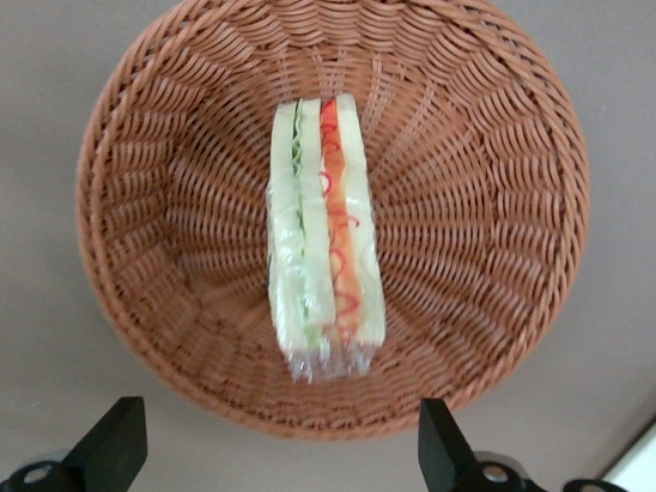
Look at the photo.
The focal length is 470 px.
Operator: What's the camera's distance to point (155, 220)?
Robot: about 303 millimetres
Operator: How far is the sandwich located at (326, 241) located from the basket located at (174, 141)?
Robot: about 135 millimetres
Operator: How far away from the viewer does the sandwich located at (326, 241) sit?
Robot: about 221 millimetres
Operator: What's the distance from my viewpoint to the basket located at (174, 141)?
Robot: about 292 millimetres
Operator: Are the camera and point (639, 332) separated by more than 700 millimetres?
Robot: no
